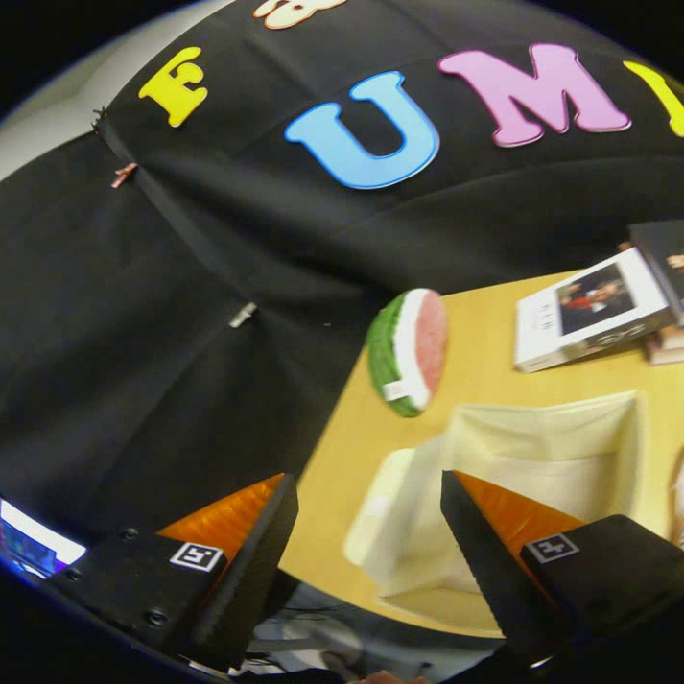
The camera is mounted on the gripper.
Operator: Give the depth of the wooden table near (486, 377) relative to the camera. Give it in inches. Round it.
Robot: Around 21 inches.
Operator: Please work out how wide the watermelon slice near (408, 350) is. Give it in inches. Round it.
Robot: Around 6 inches.
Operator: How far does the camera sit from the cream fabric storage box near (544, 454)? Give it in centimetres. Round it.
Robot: Around 33 centimetres.
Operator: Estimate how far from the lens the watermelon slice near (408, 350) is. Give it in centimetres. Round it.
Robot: Around 54 centimetres.
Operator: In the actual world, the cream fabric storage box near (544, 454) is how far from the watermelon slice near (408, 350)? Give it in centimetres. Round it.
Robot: Around 30 centimetres.
